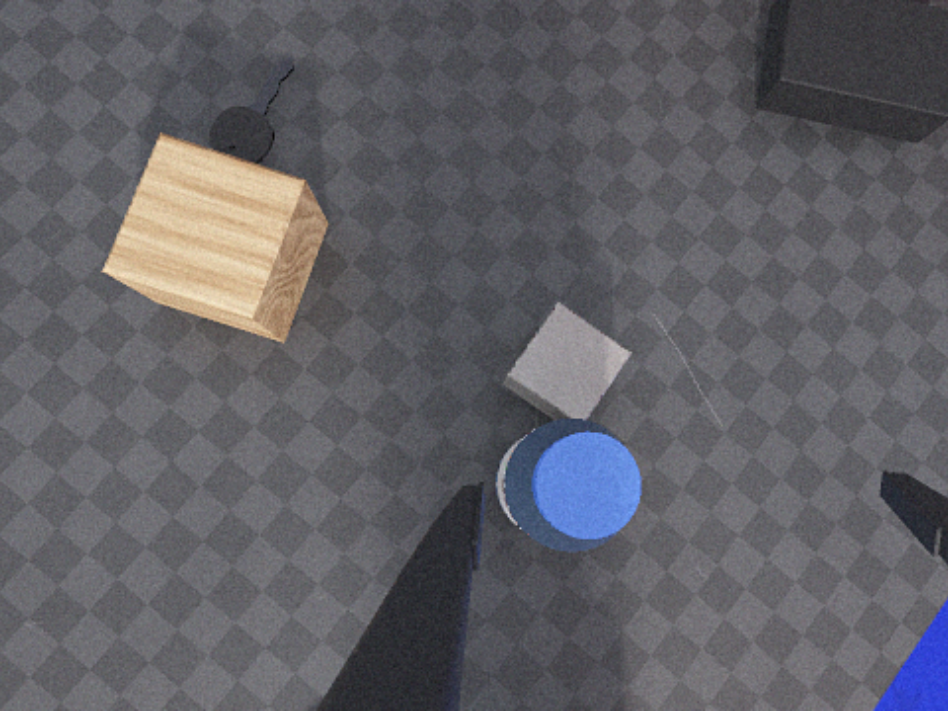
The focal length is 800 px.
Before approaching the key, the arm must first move 14.6 centimetres to the left and 5.1 centimetres up.
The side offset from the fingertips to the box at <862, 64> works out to 12.1 centimetres to the right.
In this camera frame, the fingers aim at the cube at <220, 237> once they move up.
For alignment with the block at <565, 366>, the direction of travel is left.
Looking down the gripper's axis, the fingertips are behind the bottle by 8.1 centimetres.
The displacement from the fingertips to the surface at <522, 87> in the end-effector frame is 2.8 centimetres to the left, 6.5 centimetres up and 26.5 centimetres forward.
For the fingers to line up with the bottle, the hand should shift 1.5 centimetres to the left.
